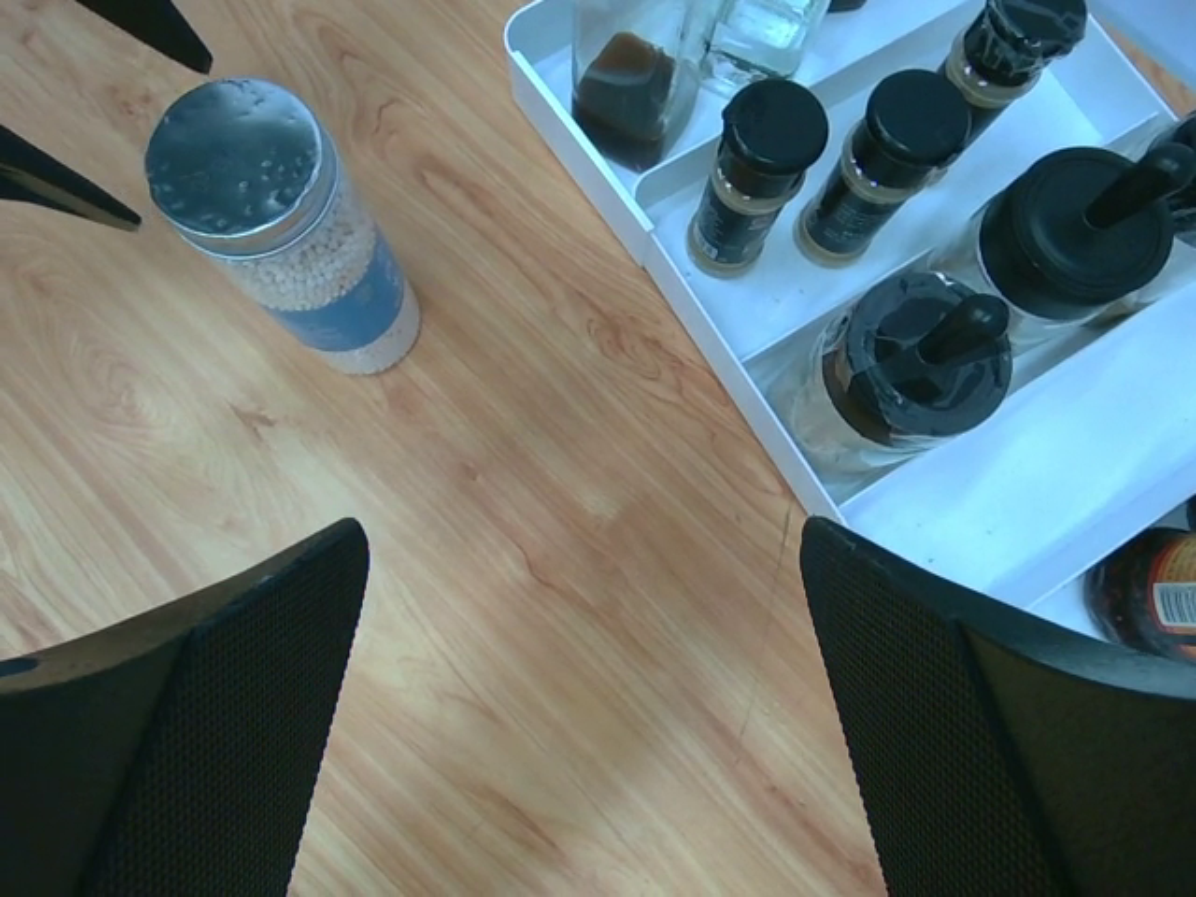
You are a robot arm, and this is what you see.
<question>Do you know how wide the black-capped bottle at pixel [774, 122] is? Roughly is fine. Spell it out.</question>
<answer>Four centimetres.</answer>
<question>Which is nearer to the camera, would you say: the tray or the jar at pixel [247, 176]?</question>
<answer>The jar.</answer>
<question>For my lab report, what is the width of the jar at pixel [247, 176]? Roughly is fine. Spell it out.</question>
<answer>Five centimetres.</answer>
